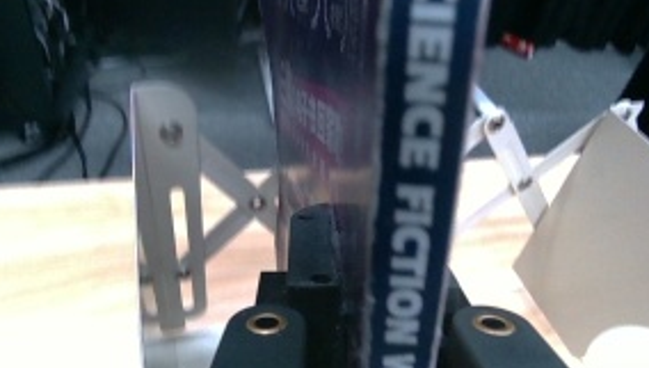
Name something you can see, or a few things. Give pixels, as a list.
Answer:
- magazine (417, 172)

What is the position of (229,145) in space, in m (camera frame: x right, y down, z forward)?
(-0.278, -0.112, 1.448)

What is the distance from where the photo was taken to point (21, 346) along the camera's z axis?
0.911 ft

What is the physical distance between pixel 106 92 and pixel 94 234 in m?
1.377

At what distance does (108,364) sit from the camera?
0.909ft

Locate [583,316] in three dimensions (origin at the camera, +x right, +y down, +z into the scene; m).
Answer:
(0.153, 0.078, 0.294)

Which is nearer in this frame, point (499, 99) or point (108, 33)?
point (108, 33)

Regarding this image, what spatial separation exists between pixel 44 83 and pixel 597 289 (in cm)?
137.4

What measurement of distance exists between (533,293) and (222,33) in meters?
1.550

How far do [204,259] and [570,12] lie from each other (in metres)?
2.434

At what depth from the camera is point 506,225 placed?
1.359 feet

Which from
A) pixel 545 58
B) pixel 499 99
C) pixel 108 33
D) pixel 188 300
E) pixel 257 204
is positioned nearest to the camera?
pixel 257 204

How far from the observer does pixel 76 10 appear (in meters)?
1.569

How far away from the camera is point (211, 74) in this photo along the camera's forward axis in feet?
5.693

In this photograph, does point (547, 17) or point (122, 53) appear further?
point (547, 17)

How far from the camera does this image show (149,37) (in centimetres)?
173.6

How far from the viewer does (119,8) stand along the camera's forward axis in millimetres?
1684

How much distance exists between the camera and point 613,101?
2011mm
